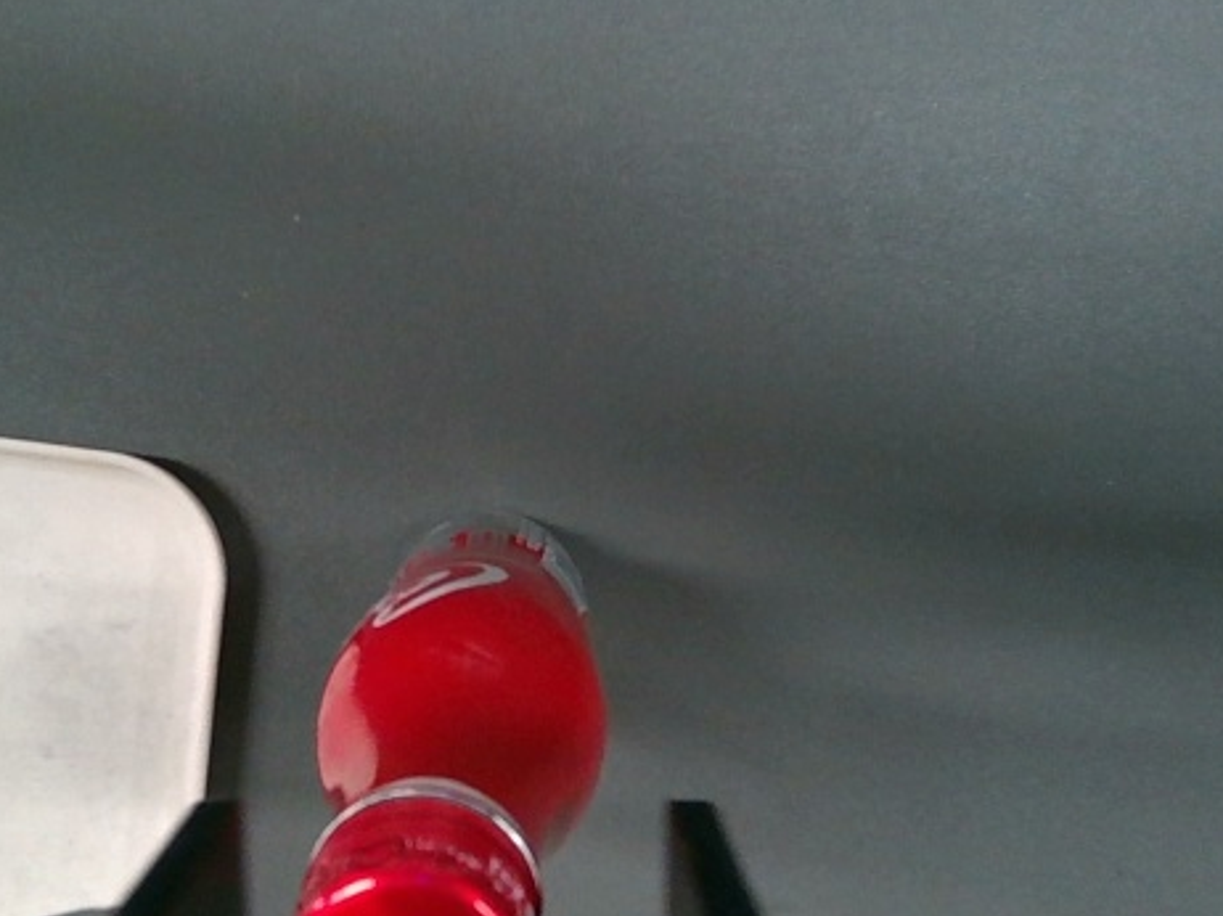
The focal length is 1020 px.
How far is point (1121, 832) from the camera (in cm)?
29.2
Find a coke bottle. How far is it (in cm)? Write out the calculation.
Position in the image: (459, 729)
Edge pixels: (319, 766), (569, 828)
Span in pixels = sqrt((569 - 319)^2 + (828 - 766)^2) = 258 px
Physical span ≈ 4.4 cm
Distance = focal length * physical span / span in pixels = 1020 * 4.4 / 258 = 17.4 cm
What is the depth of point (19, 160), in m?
0.267
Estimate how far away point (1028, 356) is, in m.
0.276
